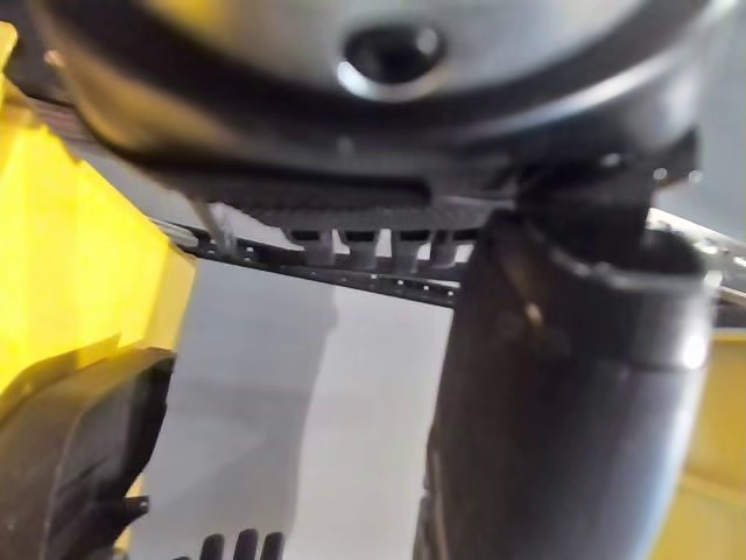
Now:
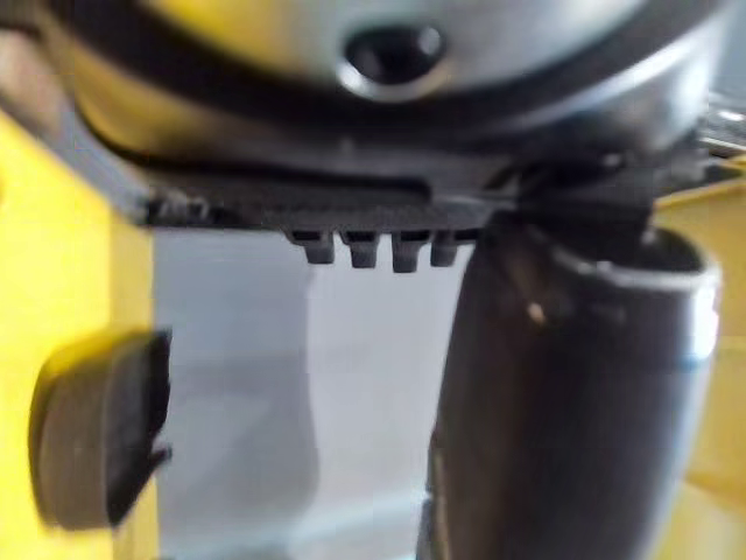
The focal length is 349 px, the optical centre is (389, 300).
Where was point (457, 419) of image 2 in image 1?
on the gripper
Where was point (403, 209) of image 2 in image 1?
on the gripper
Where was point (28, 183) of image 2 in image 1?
[110, 221]
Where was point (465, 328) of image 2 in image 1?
on the gripper
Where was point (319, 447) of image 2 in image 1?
[303, 493]
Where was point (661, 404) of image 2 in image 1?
moved
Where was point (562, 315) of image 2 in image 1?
on the gripper
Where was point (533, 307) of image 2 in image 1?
on the gripper
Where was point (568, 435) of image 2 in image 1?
on the gripper
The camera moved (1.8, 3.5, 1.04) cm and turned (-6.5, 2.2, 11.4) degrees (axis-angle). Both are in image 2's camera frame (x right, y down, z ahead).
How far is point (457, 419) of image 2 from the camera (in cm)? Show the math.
Match in image 1: it moves with the camera, so can't triangulate
Depth ≈ 6.2 cm
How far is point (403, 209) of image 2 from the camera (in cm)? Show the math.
Match in image 1: it moves with the camera, so can't triangulate
Depth ≈ 6.3 cm
